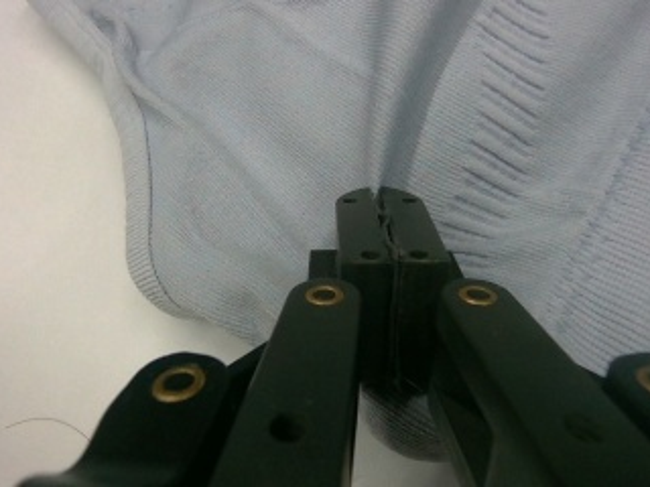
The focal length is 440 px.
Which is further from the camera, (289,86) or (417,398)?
(289,86)

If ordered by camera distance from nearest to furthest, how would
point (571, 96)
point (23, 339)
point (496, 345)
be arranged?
point (496, 345)
point (571, 96)
point (23, 339)

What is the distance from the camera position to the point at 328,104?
5.22 inches

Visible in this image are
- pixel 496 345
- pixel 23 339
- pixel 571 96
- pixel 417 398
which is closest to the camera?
pixel 496 345

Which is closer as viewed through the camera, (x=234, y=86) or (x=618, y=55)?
(x=618, y=55)

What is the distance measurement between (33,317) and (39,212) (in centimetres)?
4.1

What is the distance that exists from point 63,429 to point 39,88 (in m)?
0.144

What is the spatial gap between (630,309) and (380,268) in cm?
5.7

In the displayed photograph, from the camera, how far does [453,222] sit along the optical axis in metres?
0.113

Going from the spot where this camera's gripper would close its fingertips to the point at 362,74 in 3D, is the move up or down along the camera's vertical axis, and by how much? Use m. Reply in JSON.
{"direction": "up", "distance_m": 0.053}

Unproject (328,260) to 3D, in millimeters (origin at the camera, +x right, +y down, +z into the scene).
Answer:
(1, 4, 95)

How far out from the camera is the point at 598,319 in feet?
0.305

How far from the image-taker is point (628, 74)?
4.60 inches

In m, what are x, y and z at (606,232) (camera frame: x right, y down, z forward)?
(0.065, -0.003, 0.098)

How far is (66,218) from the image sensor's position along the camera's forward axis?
156 mm

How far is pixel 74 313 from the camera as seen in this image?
139 mm

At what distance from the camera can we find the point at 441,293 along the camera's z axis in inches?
3.02

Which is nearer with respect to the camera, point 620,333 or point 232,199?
point 620,333

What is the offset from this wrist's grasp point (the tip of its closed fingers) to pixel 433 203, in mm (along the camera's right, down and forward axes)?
(14, -12, 4)

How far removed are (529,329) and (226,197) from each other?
0.090 m

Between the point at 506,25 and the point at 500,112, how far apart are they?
0.031m

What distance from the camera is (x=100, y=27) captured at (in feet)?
0.575

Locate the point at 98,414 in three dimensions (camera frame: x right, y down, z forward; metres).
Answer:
(-0.062, 0.047, 0.123)

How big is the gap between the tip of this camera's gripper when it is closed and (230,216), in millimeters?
45

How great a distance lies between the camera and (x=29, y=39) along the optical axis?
20.9 centimetres

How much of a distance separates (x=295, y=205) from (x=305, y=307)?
2.05 inches

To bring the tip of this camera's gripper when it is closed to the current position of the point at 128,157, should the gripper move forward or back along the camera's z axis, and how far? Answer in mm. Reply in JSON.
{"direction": "forward", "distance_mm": 31}
